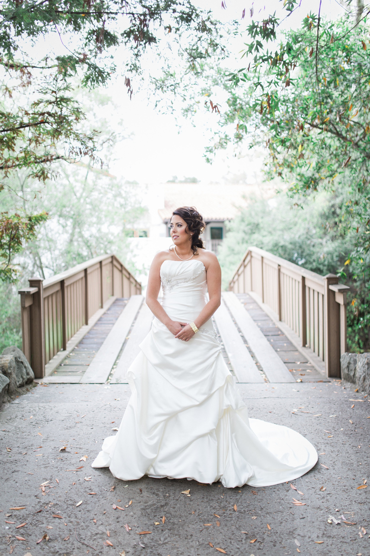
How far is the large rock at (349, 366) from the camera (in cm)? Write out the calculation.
Edge pixels: (349, 352), (347, 381)
Real size: about 33.2 cm
Size in the image = sqrt((349 - 347)^2 + (381 - 352)^2) = 29 px
Focal length: about 420 px
Distance = focal length * real size / size in the image = 420 * 33.2 / 29 = 480.8 cm
